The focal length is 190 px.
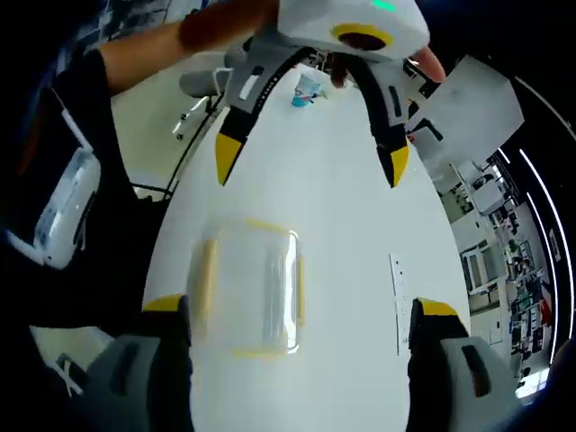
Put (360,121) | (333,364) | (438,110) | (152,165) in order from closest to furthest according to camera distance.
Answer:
(333,364) < (360,121) < (152,165) < (438,110)

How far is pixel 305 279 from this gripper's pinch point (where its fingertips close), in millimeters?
251

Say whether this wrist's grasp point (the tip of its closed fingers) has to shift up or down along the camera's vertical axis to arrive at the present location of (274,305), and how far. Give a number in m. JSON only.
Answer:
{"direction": "down", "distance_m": 0.103}

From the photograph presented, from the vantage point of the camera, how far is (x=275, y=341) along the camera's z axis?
0.29 meters

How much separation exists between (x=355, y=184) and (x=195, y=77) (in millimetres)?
1297

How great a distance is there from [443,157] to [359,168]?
97.22 inches

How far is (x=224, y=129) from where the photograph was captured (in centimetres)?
12.1

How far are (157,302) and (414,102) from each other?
4285 mm

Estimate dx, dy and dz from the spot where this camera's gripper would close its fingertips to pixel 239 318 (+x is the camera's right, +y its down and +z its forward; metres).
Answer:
(-0.112, 0.116, 0.158)

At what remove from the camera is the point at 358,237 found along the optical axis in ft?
1.57

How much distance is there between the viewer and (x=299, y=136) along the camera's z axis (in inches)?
23.77

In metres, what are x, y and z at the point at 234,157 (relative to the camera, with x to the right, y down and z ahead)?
(-0.049, -0.048, 0.136)

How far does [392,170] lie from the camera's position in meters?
0.16

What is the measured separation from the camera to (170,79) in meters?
1.61

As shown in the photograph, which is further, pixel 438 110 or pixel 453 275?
pixel 438 110

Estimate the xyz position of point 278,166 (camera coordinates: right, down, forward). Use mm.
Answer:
(-52, -142, 495)

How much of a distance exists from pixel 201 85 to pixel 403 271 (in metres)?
1.50

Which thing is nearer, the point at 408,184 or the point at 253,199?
the point at 253,199

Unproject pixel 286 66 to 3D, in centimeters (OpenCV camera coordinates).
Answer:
(-0.8, -10.8, 10.2)

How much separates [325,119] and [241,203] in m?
0.59

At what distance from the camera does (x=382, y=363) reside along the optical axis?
1.055ft

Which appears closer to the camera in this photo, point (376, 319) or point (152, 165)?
point (376, 319)

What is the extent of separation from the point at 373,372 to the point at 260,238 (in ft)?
1.34

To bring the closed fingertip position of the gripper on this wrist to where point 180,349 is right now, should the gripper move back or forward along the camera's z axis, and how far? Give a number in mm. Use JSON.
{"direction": "back", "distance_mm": 73}

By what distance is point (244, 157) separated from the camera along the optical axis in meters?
0.47

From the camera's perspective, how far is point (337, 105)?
36.39 inches

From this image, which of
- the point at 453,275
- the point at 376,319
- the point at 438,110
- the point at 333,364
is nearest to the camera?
the point at 333,364
